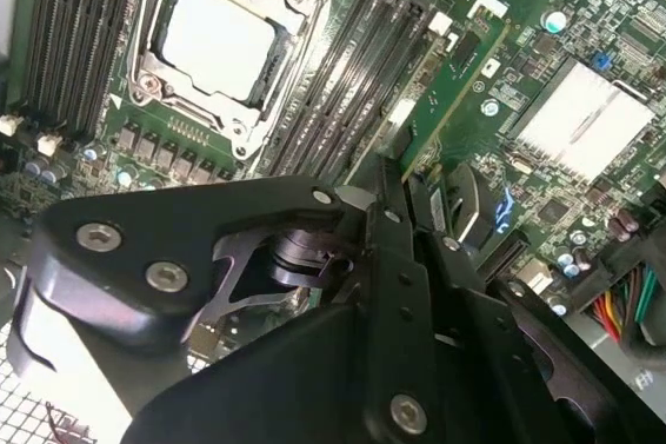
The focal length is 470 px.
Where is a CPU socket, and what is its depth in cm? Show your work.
Position in the image: (228, 27)
Edge pixels: (136, 18), (304, 67)
Apparent size = sqrt((304 - 136)^2 + (67 - 18)^2) = 175 px
Actual size: about 7.7 cm
Depth = focal length * actual size / apparent size = 470 * 7.7 / 175 = 20.7 cm
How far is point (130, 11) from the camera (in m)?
0.21
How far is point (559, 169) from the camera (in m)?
0.23
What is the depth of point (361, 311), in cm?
8.7
